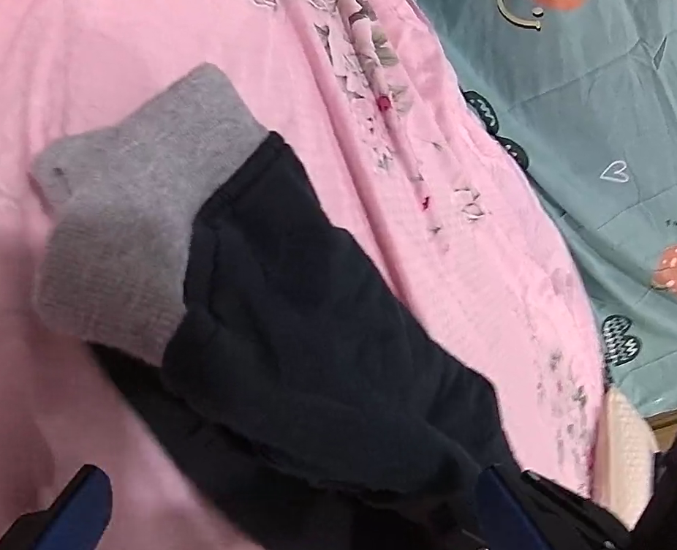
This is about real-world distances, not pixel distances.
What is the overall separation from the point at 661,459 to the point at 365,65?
95.4cm

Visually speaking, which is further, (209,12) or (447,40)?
(447,40)

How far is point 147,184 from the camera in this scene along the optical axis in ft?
0.366

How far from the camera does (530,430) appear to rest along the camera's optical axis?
42.9 cm

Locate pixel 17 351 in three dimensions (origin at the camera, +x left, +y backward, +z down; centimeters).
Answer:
(8.7, -9.9, 1.8)

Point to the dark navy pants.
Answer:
[313,344]

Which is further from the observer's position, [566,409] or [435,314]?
[566,409]

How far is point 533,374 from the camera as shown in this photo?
476mm

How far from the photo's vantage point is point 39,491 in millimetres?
87

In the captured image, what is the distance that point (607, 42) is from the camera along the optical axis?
1.561ft

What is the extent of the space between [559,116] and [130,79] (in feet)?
1.957

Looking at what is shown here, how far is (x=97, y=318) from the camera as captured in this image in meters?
0.097

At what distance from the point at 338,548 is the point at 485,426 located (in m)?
0.132

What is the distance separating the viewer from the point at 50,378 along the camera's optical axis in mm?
104

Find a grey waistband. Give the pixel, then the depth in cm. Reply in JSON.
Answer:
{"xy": [137, 205], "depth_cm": 10.6}

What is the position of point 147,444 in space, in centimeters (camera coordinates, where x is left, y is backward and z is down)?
(5.7, -12.0, 5.0)

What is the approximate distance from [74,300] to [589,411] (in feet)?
2.782

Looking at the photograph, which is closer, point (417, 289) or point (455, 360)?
point (455, 360)

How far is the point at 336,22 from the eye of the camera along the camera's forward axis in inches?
13.90
